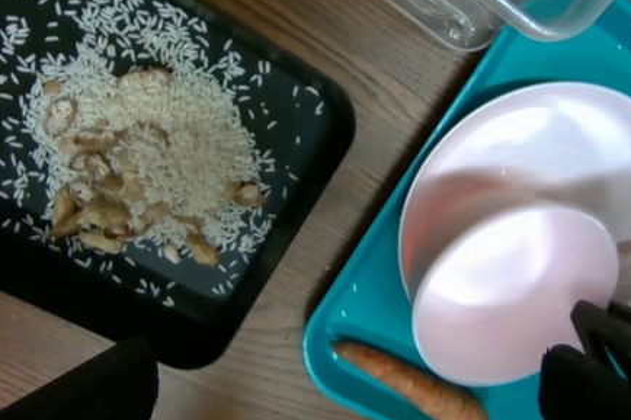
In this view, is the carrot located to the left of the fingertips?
No
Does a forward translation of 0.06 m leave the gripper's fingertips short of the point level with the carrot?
Yes
